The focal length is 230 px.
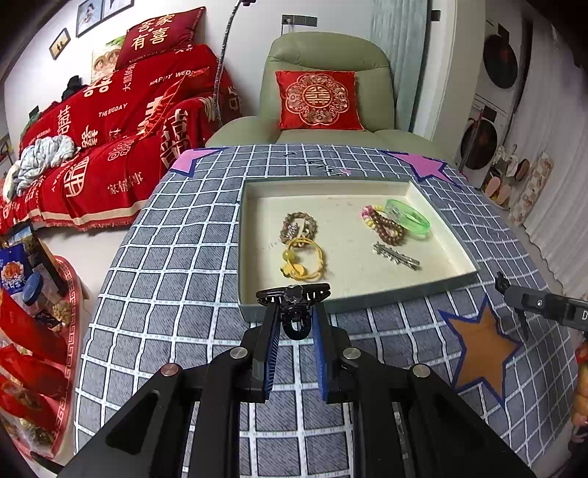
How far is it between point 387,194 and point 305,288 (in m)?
0.314

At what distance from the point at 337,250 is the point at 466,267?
0.605ft

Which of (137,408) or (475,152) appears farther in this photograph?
(475,152)

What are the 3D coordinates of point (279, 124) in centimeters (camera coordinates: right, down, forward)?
(-8.4, -60.6, 96.3)

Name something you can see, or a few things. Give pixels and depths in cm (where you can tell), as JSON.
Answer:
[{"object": "red cushion", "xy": [316, 99], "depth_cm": 90.4}, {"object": "shallow cream tray", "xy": [352, 296]}, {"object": "yellow hair tie", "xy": [305, 259]}, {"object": "silver clip", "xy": [397, 255], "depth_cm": 26.5}, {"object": "bronze bracelet", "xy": [294, 228]}, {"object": "red-covered sofa", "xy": [110, 121]}]

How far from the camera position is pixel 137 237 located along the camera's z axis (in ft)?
0.909

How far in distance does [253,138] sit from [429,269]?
2.345ft

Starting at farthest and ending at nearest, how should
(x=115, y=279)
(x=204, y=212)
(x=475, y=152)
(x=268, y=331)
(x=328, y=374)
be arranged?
(x=475, y=152) > (x=204, y=212) > (x=115, y=279) > (x=268, y=331) > (x=328, y=374)

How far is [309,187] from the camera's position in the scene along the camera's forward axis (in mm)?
347

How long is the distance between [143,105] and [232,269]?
1.564m

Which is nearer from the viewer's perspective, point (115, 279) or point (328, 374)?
point (328, 374)

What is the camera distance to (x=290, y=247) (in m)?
0.273

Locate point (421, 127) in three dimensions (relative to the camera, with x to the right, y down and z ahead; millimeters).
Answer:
(769, -768, 1092)

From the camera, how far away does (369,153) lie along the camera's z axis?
0.510 meters

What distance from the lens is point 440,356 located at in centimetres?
18.4

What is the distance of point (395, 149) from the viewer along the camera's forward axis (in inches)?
31.81

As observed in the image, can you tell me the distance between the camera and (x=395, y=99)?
1058 mm

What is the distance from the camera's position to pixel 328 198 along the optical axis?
13.87 inches
